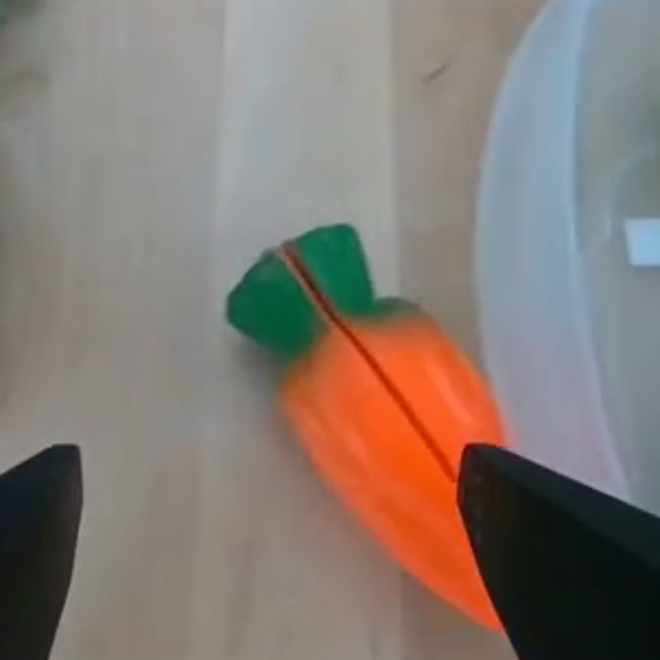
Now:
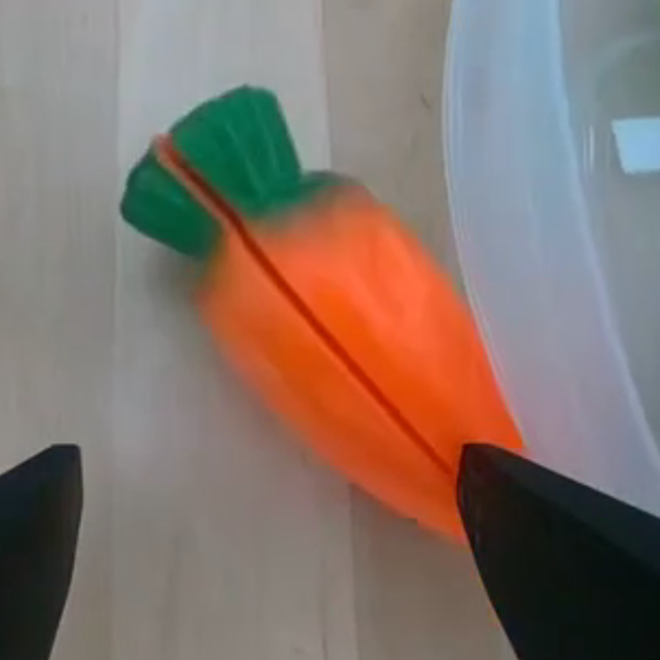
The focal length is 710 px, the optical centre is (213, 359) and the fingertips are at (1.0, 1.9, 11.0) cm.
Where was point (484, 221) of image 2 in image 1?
[511, 298]
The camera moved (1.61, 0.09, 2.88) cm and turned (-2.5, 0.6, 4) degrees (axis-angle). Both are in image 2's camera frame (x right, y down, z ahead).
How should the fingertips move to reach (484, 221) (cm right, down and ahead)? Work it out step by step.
In image 1: (511, 298)
Lens distortion: small
With the camera's turn undone = (511, 298) rotated by (2.5, -0.6, -4) degrees = (498, 247)
Parallax in y = 247 - 221 = 26 px
Pixels from centre = 247 - 359 = -112 px
Depth = (focal length * move down - pixels from centre * move ahead) / parallax = (710 * 0.09 - (-112) * 2.88) / 26 = (63.9 - (-322.56)) / 26 = 386.46 / 26 = 14.9 cm
Right of the camera = (x - centre x) * depth / focal length = (484 - 213) * 14.9 / 710 = 5.7 cm
Down from the camera = (y - centre y) * depth / focal length = (221 - 359) * 14.9 / 710 = -2.9 cm
Offset = (right, down, depth) - fingertips = (5.7, -2.9, 14.9) - (1.0, 1.9, 11.0) = (4.7, -4.8, 3.9) cm
Between the fingers? no
